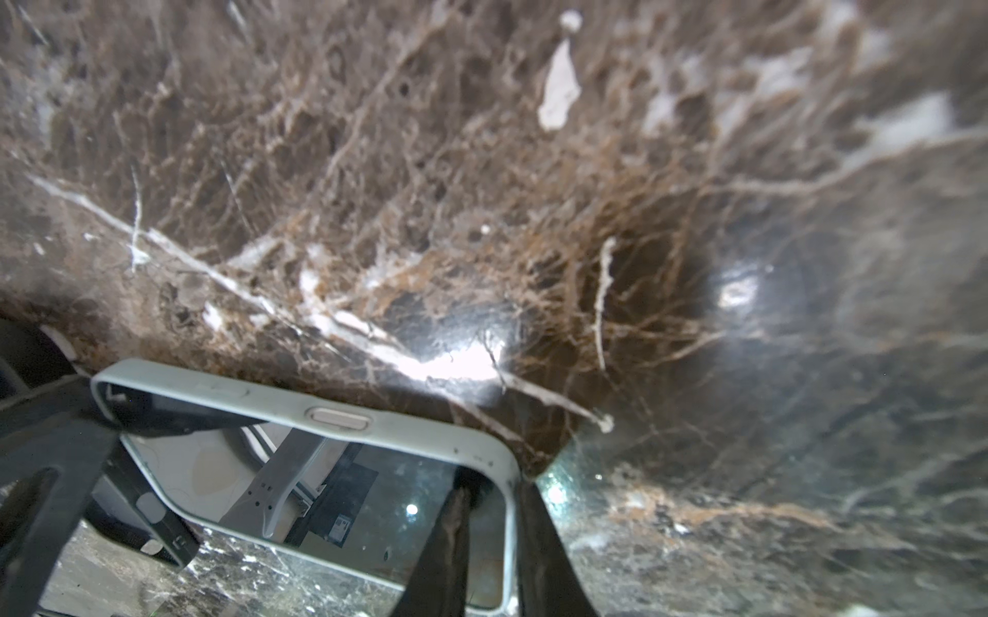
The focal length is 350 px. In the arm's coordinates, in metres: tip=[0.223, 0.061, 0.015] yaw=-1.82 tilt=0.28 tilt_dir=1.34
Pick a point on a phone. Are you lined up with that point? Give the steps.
Phone: pixel (320, 478)
Going straight down, the gripper lands at: (490, 502)
Offset right in the image ≈ -0.060 m
Offset up in the image ≈ -0.014 m, after correcting for the viewing angle (in raw pixels, the point is above the landing spot)
Image right, in the arm's axes = (cos(yaw), sin(yaw)) = (cos(-1.82), sin(-1.82)) = (-0.247, -0.969)
Image up, in the arm's axes = (-sin(yaw), cos(yaw)) = (0.969, -0.247)
Move = offset right · image right + offset up · image up = -0.060 · (-0.247, -0.969) + (-0.014) · (0.969, -0.247) = (0.001, 0.062) m
Goal = tip + move = (0.223, 0.061) + (0.001, 0.062) = (0.224, 0.123) m
Length of the move = √(0.001² + 0.062²) = 0.062 m
Lined up (within 0.02 m)? 0.062 ≥ 0.02, so no
